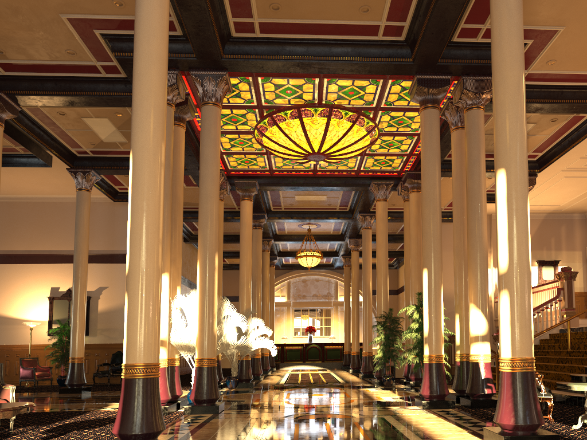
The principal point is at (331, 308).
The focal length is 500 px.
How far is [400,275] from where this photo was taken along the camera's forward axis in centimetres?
3007

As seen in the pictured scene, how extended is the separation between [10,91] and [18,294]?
9007mm

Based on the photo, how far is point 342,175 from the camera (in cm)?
1470

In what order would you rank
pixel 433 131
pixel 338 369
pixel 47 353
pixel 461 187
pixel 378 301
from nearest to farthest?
pixel 433 131, pixel 461 187, pixel 378 301, pixel 47 353, pixel 338 369

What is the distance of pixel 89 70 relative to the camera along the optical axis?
913cm

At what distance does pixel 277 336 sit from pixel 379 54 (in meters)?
22.9

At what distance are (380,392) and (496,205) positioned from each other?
701 centimetres

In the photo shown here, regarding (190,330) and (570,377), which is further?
(570,377)

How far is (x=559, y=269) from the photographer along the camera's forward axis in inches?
779

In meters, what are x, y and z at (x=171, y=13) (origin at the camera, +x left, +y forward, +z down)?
(2.53, 7.61, -4.51)

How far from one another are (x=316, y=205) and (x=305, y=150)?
21.0ft

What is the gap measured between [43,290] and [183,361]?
705cm

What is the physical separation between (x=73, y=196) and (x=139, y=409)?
47.6ft

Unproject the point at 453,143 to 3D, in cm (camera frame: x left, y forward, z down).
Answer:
(-235, 991, -329)

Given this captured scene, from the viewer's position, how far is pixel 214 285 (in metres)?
8.54

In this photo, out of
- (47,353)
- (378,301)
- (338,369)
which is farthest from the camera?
(338,369)

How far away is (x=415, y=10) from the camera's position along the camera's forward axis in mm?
7613

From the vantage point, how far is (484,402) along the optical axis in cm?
847

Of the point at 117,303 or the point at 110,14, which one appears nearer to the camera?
the point at 110,14

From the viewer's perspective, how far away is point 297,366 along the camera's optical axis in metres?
26.3

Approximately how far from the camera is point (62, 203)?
16.8 m

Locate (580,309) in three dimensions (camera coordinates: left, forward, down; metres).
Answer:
(-9.81, 19.69, 0.04)

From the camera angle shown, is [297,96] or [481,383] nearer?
[481,383]
